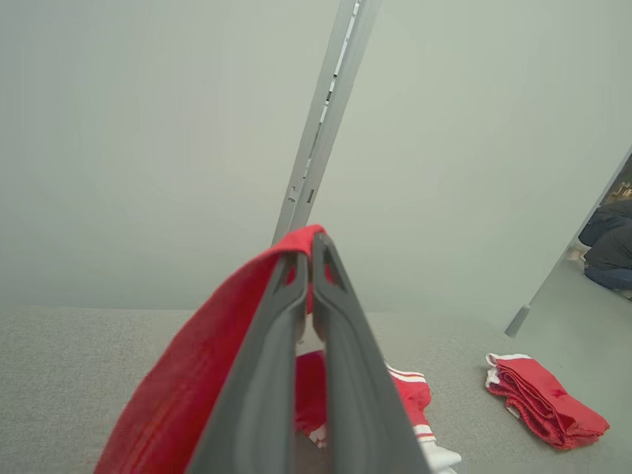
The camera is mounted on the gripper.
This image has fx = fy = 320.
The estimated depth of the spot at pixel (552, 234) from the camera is 1202 mm.
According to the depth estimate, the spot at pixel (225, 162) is 659 mm from the camera.
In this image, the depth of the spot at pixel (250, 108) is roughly 627 mm.
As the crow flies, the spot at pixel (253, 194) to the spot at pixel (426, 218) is 511 mm.
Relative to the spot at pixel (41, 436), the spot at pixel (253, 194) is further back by 447 mm.
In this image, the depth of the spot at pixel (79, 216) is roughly 600 mm.
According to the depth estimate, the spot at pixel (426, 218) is 939 mm from the camera.
